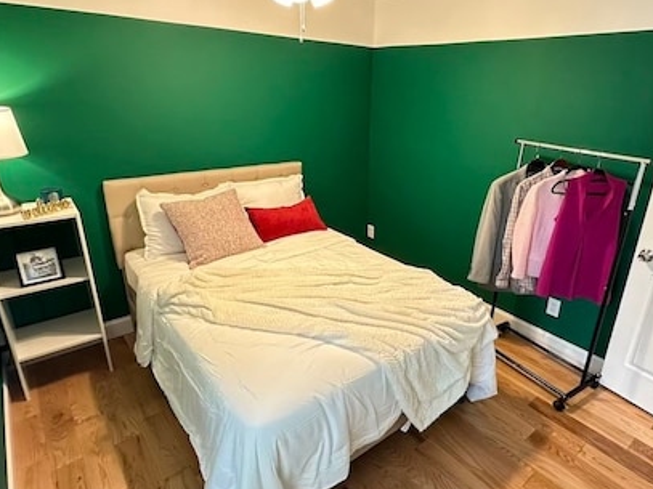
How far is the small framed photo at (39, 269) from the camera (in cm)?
212.9
